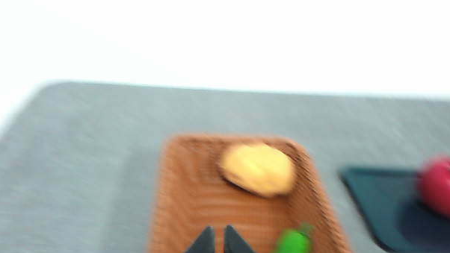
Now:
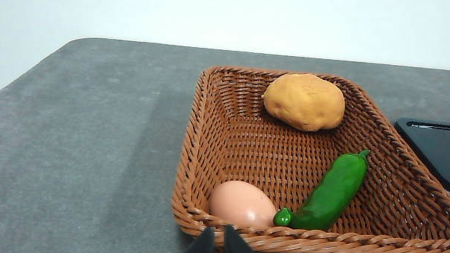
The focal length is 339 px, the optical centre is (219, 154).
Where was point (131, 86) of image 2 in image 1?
[102, 147]
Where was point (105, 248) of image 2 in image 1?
out of view
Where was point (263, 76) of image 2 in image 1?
[223, 144]
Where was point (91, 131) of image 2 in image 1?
[67, 209]
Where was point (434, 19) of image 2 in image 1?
[383, 54]
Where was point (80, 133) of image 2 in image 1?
[57, 213]
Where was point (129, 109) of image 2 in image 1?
[101, 177]
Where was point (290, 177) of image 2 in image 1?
hidden
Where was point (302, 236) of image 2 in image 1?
out of view
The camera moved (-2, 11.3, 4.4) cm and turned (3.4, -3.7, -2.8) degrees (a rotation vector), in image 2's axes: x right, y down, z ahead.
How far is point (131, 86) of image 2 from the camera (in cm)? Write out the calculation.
Same point in image 1: (102, 147)
Lens distortion: small
With the camera's turn undone = (102, 147) rotated by (-3.4, 3.7, 2.8) degrees = (126, 162)
Parallax in y = 162 - 86 = 76 px
Pixels from centre = 162 - 154 = 8 px
Depth = (focal length * move down - pixels from centre * move ahead) / parallax = (339 * 11.3 - 8 * 4.4) / 76 = (3830.7 - 35.2) / 76 = 3795.5 / 76 = 49.9 cm
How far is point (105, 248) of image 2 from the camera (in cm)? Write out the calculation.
Same point in image 1: out of view, so can't triangulate
Estimated depth ≈ 25.5 cm
